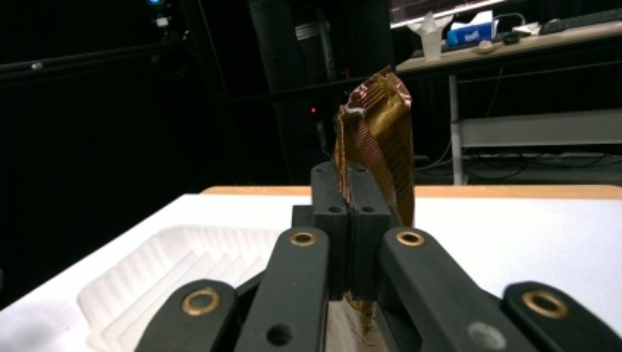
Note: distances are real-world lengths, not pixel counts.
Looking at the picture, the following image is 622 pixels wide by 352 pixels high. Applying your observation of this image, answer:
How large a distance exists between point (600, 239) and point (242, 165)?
152.6 centimetres

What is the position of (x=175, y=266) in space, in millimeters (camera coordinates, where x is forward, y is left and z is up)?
(369, 156, -104)

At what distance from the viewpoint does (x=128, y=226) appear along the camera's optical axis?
1249 mm

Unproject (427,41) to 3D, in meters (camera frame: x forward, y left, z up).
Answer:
(1.167, -0.434, 0.498)

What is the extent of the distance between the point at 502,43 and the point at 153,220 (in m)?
1.219

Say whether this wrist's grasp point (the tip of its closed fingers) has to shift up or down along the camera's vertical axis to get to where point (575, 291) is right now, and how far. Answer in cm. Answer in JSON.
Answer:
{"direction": "down", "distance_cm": 9.4}

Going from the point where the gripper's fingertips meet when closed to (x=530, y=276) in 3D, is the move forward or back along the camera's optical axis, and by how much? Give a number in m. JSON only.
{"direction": "forward", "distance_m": 0.197}

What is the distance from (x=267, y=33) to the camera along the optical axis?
1.511m

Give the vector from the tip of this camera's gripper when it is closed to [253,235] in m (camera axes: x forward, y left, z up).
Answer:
(0.223, 0.069, -0.053)

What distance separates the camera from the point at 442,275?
60 mm

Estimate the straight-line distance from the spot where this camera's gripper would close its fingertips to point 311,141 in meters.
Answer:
1.684

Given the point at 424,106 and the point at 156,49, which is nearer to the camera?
the point at 156,49

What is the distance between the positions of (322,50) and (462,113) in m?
0.942

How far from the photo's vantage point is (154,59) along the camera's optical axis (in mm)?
1346

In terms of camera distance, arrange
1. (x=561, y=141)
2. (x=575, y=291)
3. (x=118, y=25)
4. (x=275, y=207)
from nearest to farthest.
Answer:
(x=575, y=291) → (x=275, y=207) → (x=118, y=25) → (x=561, y=141)

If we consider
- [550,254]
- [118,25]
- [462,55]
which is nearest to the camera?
[550,254]

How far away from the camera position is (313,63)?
6.621 ft

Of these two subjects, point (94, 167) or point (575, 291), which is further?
point (94, 167)

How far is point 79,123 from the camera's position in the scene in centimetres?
110.2

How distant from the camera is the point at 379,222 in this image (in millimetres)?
80

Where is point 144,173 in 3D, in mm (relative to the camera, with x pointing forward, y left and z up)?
(1307, 681, 13)

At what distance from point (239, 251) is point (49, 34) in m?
1.167

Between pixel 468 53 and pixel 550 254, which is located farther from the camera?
pixel 468 53

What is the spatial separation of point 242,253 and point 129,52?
3.963 ft

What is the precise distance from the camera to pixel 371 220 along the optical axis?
0.080 metres

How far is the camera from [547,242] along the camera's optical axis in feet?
1.126

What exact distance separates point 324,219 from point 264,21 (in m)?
1.606
